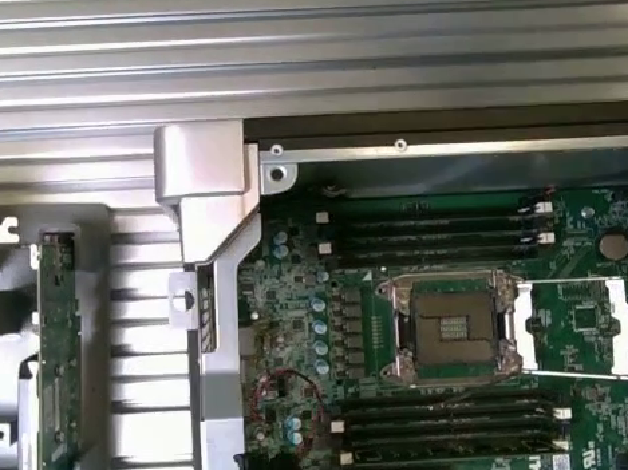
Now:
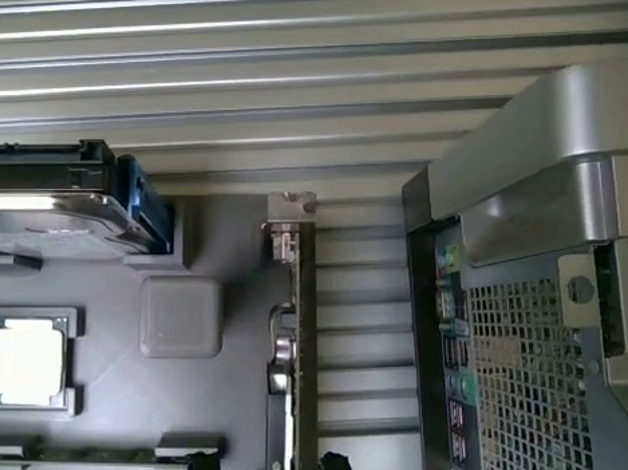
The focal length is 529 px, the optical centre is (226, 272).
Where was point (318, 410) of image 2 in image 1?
[110, 390]
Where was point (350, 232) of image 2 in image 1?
[141, 236]
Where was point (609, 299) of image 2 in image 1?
[210, 307]
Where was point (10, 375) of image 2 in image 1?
out of view
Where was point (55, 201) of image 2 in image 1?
out of view
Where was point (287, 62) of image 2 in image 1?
[90, 84]
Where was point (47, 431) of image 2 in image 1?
out of view
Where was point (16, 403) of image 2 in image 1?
out of view
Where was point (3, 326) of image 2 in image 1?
out of view
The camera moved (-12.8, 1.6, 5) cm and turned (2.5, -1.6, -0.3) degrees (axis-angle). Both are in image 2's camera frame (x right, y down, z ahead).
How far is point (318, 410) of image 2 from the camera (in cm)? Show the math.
In image 1: (110, 390)
Lens distortion: small
Corrected for the turn = (110, 390) rotated by (-2.5, 1.6, 0.3) degrees = (124, 413)
Disparity in x = 124 - 318 = -194 px
Pixels from centre = 124 - 226 = -102 px
Depth = (focal length × move right - pixels from centre × move ahead) / disparity = (529 × (-12.8) - (-102) × 5) / (-194) = (-6771.2 - (-510)) / (-194) = -6261.2 / (-194) = 32.3 cm
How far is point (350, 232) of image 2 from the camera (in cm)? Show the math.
In image 1: (141, 236)
Lens distortion: small
Corrected for the turn = (141, 236) rotated by (-2.5, 1.6, 0.3) degrees = (156, 259)
Disparity in x = 156 - 350 = -194 px
Pixels from centre = 156 - 226 = -70 px
Depth = (focal length × move right - pixels from centre × move ahead) / disparity = (529 × (-12.8) - (-70) × 5) / (-194) = (-6771.2 - (-350)) / (-194) = -6421.2 / (-194) = 33.1 cm
